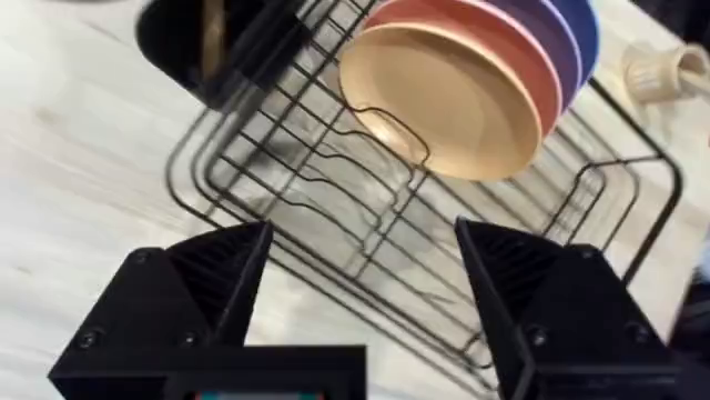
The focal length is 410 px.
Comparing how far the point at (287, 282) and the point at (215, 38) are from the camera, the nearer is the point at (215, 38).
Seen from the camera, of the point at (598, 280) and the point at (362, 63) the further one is the point at (362, 63).
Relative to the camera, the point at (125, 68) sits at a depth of 35.2 cm.
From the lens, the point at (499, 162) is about 35.0 cm away.
